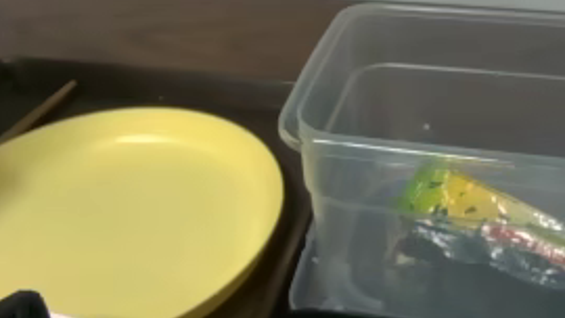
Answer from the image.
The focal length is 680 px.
the spot at pixel (469, 164) z-depth (cm) = 24.7
the spot at pixel (170, 93) observed depth (cm) = 48.5
viewer distance to the spot at pixel (390, 262) (cm) = 30.6
distance camera to the spot at pixel (524, 174) (cm) = 24.4
nearer the camera, the spot at pixel (337, 266) or the spot at pixel (189, 195) = spot at pixel (337, 266)
